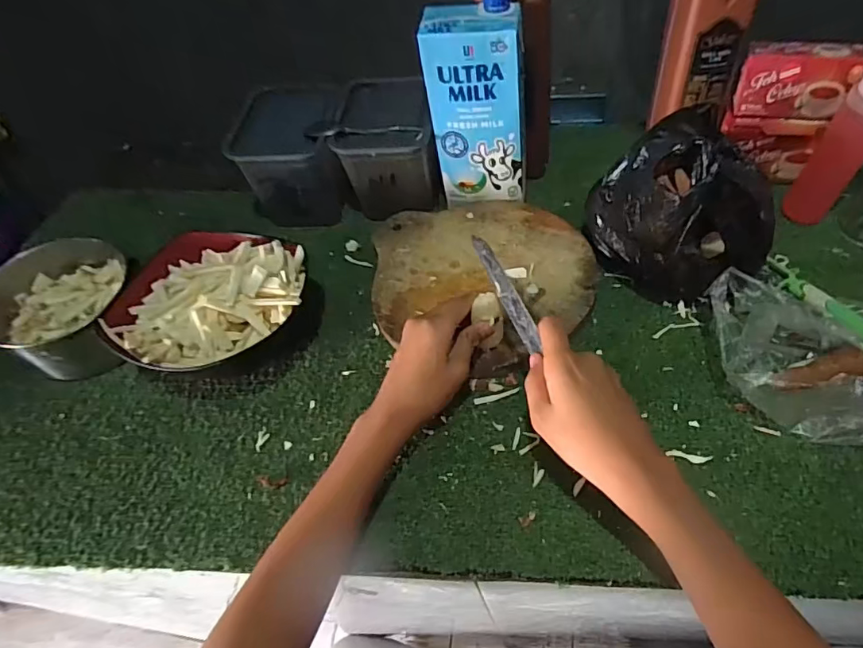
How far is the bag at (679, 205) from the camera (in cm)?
49.4
